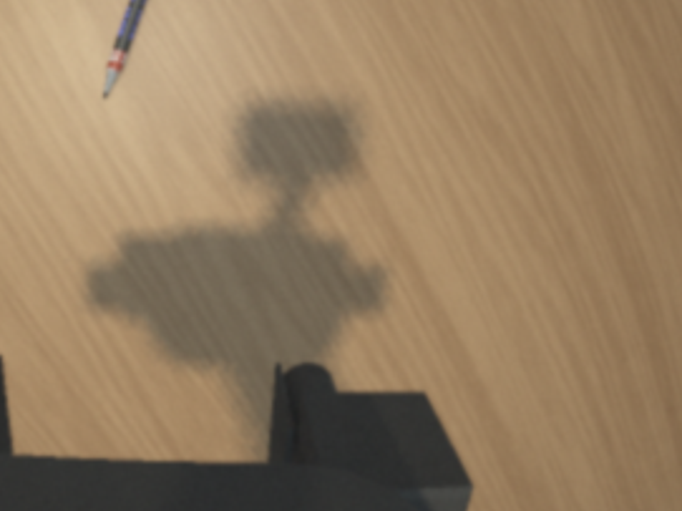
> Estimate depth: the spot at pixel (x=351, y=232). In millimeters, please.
Roughly 367 mm.
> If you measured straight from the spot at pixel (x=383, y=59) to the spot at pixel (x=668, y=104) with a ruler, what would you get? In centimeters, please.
Roughly 17.9 cm.
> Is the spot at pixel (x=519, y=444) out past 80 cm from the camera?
No.
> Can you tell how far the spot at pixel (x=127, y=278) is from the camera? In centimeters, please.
Roughly 34.7 cm.
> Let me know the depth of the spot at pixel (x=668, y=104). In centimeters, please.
Roughly 39.3 cm.
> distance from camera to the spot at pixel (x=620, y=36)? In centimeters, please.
Roughly 37.7 cm.
